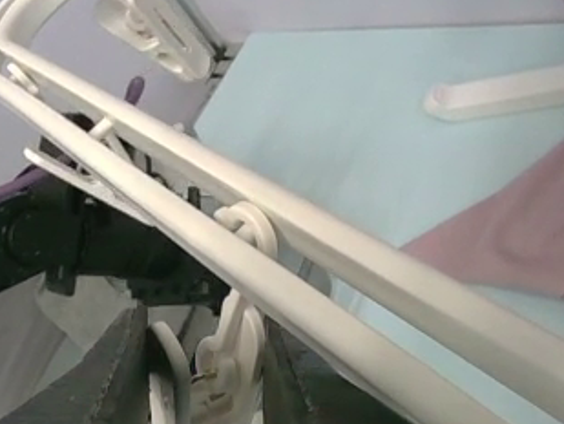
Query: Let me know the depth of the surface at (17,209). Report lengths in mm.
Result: 465 millimeters from the camera.
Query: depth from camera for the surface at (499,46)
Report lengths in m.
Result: The depth is 0.778 meters.
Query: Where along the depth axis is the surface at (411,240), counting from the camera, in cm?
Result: Maybe 67.3 centimeters.
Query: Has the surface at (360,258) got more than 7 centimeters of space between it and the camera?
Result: yes
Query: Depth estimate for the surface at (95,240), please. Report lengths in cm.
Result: The surface at (95,240) sits about 50.8 centimeters away.
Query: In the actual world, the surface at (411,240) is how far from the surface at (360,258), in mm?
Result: Estimated: 541 millimeters.
